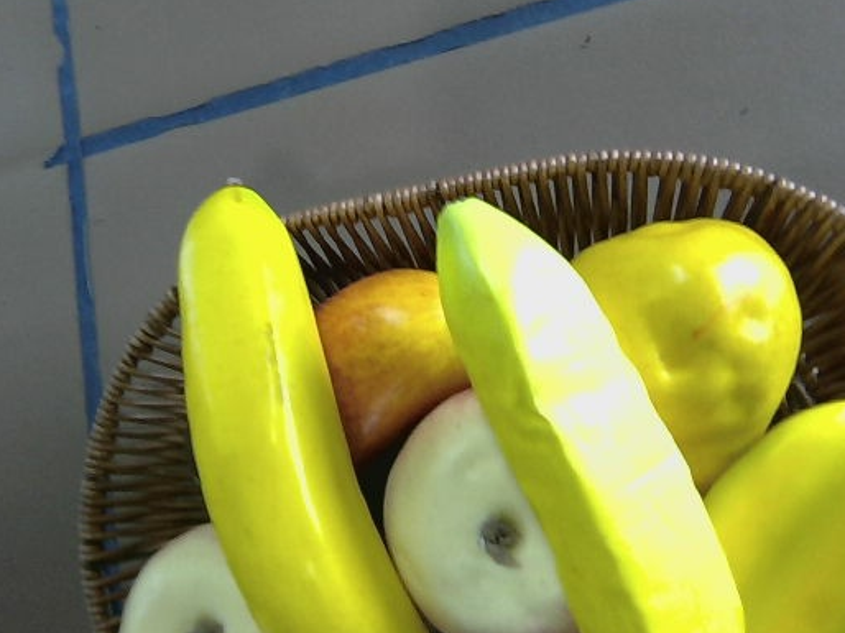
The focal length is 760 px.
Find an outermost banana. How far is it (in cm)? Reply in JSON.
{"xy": [318, 579], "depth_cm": 16.4}
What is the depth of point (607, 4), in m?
0.28
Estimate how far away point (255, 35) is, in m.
0.32
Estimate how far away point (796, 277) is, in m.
0.23
